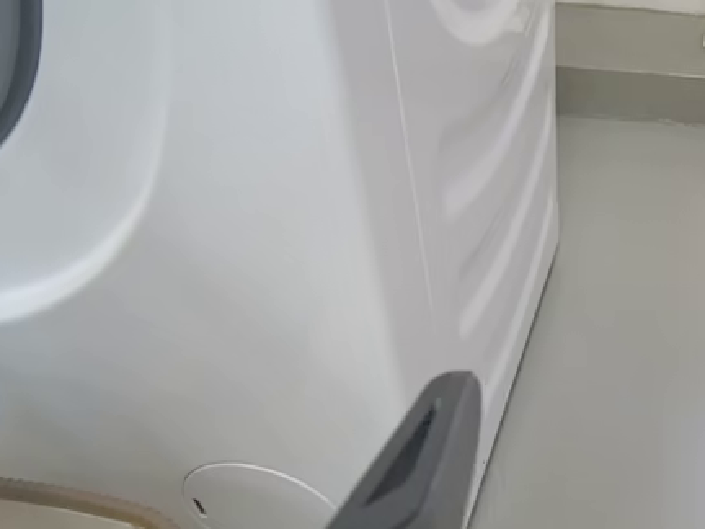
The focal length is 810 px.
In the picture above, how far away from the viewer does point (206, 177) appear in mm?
369

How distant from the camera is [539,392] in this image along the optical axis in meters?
0.635

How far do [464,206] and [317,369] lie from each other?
12.3cm

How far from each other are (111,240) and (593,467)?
1.156ft

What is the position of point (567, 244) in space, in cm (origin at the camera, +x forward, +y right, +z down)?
(77.6, 20.6, -1.9)

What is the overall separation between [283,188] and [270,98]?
0.041 metres

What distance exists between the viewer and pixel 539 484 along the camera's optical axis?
0.566 meters

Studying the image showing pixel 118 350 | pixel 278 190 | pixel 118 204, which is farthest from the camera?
pixel 118 350

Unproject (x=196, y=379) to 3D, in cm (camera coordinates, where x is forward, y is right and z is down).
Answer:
(45.7, -7.6, 6.0)

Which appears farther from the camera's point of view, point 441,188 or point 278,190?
point 441,188

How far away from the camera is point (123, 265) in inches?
16.57

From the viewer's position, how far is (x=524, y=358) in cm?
66.8

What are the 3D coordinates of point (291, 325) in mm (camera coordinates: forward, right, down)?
(408, -27, 30)

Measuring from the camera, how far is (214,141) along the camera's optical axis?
356mm

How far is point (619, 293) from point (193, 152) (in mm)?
462

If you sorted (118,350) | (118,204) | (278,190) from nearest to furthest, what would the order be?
(278,190), (118,204), (118,350)

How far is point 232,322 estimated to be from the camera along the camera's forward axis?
1.379 ft

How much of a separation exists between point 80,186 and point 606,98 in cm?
69.4

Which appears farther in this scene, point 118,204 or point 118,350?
point 118,350

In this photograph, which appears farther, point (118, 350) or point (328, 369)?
point (118, 350)

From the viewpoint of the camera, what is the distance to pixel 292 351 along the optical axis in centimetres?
41.9

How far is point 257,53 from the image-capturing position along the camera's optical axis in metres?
0.322

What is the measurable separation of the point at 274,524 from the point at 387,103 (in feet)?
0.949
